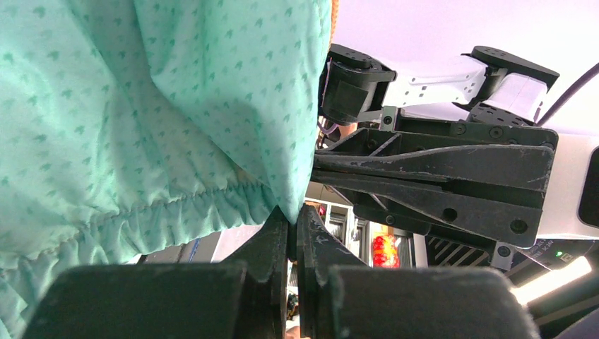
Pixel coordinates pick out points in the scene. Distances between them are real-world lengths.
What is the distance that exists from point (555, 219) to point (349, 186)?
11.0 centimetres

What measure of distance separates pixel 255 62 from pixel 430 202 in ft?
0.341

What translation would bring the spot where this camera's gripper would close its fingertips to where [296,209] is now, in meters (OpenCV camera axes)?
(0.000, -0.004, -0.026)

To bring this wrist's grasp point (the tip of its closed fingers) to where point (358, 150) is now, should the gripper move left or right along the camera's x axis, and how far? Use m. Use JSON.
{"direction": "right", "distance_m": 0.037}

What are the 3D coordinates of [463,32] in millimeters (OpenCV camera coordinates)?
(343, -297, 634)

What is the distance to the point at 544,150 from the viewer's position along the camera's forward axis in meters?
0.140

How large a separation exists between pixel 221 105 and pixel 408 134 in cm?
11.7

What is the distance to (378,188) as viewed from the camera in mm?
146

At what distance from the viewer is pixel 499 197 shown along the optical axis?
0.146 metres

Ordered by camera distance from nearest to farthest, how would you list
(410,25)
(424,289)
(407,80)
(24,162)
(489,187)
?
(424,289) → (24,162) → (489,187) → (407,80) → (410,25)

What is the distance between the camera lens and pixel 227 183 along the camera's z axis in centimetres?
15.5

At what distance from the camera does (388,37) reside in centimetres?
66.1

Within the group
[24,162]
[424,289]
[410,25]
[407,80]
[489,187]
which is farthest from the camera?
[410,25]

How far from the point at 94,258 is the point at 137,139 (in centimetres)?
5.6

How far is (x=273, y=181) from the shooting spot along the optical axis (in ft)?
0.389

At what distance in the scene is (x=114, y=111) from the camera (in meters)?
0.127

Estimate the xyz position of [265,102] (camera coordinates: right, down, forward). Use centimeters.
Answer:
(-1.3, -2.4, 10.6)

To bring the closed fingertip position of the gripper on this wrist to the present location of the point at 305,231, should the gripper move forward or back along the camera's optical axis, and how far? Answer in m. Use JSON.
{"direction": "back", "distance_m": 0.047}

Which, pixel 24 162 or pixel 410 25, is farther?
pixel 410 25

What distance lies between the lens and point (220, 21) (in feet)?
0.332

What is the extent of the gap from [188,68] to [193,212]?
0.074 metres

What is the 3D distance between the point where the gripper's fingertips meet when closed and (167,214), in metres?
0.066

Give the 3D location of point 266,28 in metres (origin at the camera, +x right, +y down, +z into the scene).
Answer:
(-0.011, -0.047, 0.099)

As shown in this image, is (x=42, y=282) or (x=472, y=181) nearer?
(x=42, y=282)

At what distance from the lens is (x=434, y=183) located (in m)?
0.151

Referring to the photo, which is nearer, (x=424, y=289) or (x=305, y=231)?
(x=424, y=289)

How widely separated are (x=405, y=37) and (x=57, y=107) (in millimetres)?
687
